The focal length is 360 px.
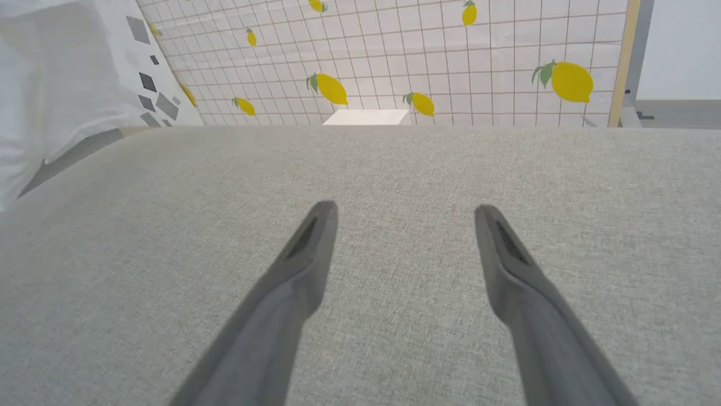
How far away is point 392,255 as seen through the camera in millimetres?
202

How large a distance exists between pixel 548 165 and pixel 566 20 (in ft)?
1.816

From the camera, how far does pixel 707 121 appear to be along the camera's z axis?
0.756 metres

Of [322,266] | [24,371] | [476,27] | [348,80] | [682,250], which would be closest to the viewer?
[322,266]

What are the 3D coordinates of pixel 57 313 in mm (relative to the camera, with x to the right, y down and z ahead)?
(-190, 69, 238)

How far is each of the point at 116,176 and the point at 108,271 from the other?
18.9 centimetres

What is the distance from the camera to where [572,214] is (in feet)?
0.643

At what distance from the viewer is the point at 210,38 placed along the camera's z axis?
1029 millimetres

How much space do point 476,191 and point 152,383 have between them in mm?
205

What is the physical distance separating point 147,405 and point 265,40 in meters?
0.954

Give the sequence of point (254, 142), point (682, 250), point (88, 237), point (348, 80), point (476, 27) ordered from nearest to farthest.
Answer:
point (682, 250) < point (88, 237) < point (254, 142) < point (476, 27) < point (348, 80)

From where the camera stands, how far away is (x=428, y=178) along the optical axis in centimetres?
25.6

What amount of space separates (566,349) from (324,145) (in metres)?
0.310

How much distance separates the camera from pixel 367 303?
0.596 ft

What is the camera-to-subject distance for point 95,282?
0.252m

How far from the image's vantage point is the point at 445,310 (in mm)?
167

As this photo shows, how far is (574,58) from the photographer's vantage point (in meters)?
0.649

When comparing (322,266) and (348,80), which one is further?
(348,80)

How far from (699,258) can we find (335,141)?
0.285m

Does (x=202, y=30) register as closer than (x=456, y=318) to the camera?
No

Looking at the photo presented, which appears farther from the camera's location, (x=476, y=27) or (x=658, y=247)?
(x=476, y=27)

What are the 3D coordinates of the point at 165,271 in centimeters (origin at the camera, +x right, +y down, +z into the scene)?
(-12.4, 4.4, 24.1)

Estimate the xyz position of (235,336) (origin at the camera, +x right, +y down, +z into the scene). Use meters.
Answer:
(-0.022, 0.023, 0.065)
